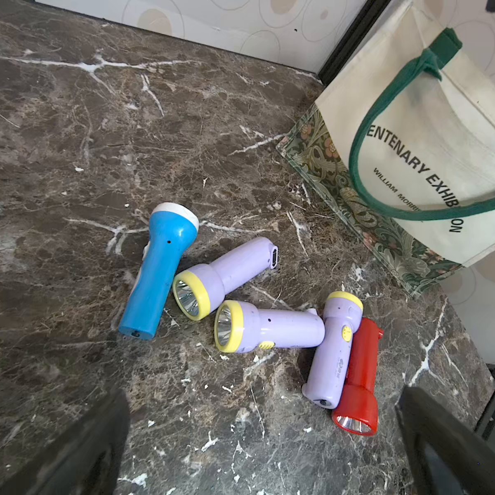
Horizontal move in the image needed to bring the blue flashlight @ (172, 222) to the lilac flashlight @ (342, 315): right.
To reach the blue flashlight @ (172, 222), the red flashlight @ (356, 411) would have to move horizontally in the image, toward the left.
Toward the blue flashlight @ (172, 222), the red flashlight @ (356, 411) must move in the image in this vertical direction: up.
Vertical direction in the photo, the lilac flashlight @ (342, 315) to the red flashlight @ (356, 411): down.
